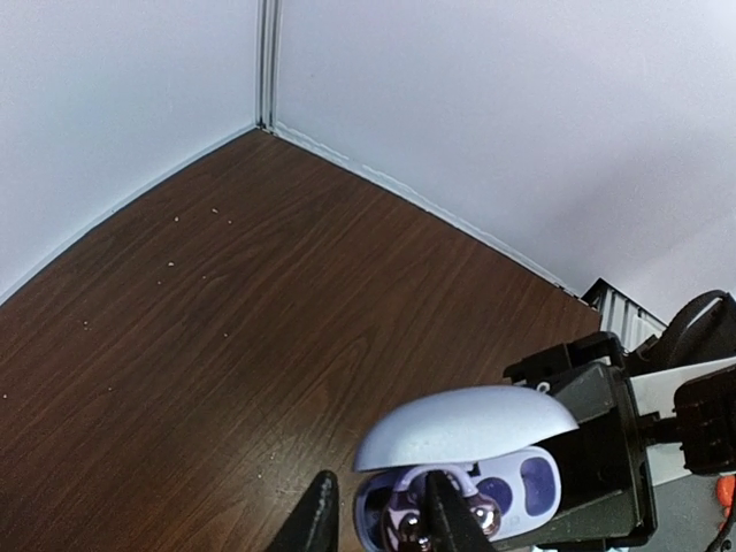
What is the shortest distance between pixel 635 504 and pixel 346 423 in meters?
0.303

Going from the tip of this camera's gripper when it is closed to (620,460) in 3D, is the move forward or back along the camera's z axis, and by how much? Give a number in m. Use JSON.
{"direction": "forward", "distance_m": 0.027}

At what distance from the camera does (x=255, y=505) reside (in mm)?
310

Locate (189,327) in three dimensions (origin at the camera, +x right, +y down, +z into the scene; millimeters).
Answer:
(-218, 45, 412)

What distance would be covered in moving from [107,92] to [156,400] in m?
0.418

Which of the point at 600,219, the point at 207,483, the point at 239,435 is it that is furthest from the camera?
the point at 600,219

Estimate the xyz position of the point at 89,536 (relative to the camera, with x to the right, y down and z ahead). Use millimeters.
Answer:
(-277, 238, 247)

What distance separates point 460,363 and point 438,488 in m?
0.376

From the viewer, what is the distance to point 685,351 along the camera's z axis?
164mm

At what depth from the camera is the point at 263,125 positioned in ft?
2.400

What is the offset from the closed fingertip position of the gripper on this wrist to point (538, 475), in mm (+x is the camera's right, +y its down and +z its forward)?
(48, 4, 8)

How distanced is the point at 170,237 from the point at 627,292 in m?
0.720

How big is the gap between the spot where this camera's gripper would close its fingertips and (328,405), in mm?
307

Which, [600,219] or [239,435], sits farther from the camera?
[600,219]

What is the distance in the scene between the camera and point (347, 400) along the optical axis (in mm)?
395

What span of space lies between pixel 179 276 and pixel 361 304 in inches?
9.29

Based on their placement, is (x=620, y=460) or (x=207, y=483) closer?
(x=620, y=460)

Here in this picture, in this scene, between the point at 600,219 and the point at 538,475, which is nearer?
the point at 538,475

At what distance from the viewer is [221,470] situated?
32.3 cm

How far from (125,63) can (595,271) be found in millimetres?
789

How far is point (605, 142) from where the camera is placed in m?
0.445

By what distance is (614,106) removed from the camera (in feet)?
1.340

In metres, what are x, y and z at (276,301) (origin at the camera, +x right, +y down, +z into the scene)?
(-0.122, 0.017, 0.455)

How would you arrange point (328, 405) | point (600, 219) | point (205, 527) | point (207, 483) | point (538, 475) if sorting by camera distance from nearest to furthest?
point (538, 475) < point (205, 527) < point (207, 483) < point (328, 405) < point (600, 219)

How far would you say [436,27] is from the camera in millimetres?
466

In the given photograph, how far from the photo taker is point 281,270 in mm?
484

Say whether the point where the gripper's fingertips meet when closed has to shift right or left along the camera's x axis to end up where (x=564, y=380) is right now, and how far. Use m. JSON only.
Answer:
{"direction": "right", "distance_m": 0.068}
